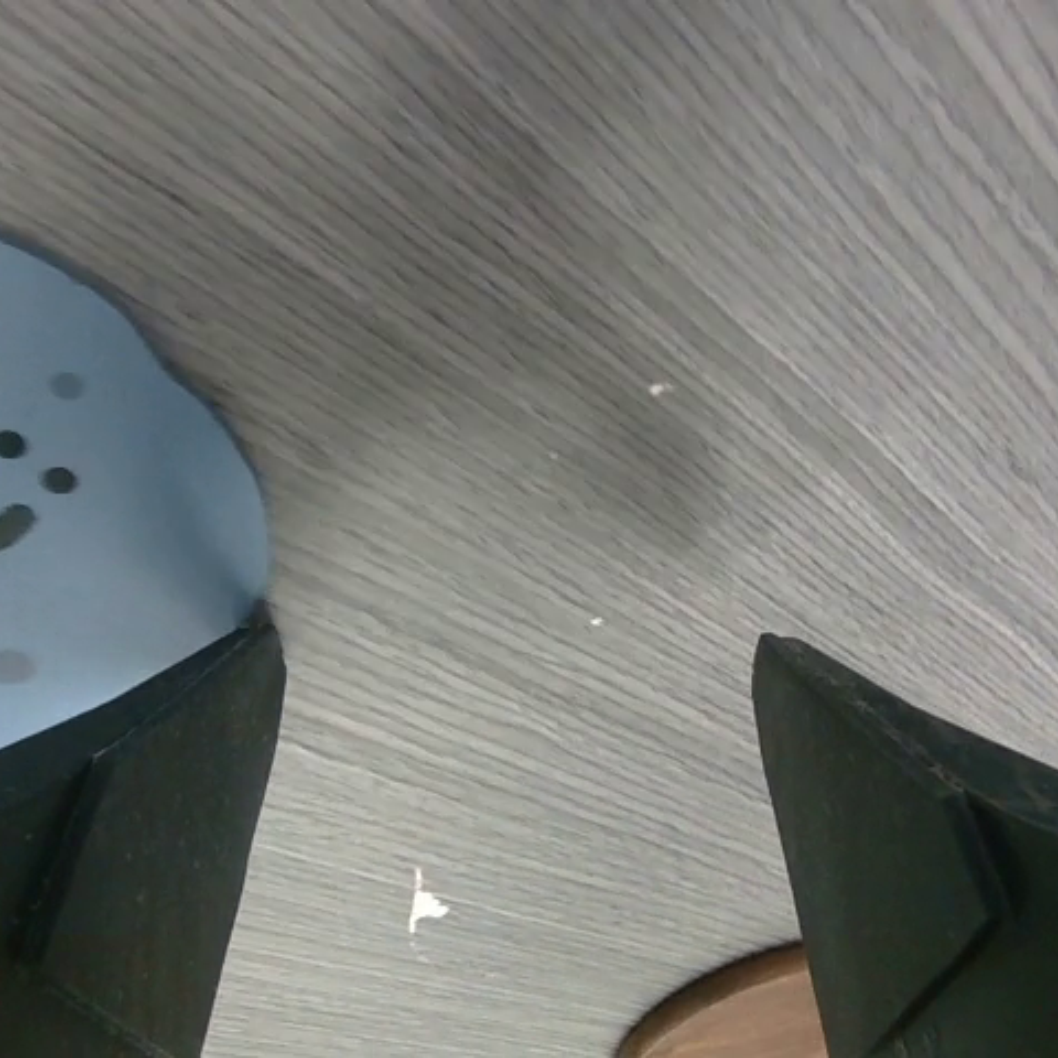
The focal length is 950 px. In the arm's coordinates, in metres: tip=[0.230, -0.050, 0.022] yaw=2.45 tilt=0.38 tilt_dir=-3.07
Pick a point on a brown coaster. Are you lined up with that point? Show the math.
Brown coaster: at (741, 1015)
Spot straight below the gripper: (491, 602)
Gap right in the image ≈ 0.069 m
Gap up in the image ≈ -0.163 m
Image right, in the arm's axes = (cos(yaw), sin(yaw)) = (cos(2.45), sin(2.45)) = (-0.770, 0.638)
Image up, in the arm's axes = (-sin(yaw), cos(yaw)) = (-0.638, -0.770)
Move = gap right × image right + gap up × image up = 0.069 × (-0.770, 0.638) + (-0.163) × (-0.638, -0.770) = (0.051, 0.170) m
Target = tip + move = (0.230, -0.050) + (0.051, 0.170) = (0.281, 0.120) m
Distance to move = √(0.051² + 0.170²) = 0.177 m
Lined up (within 0.02 m)? 0.177 ≥ 0.02, so no
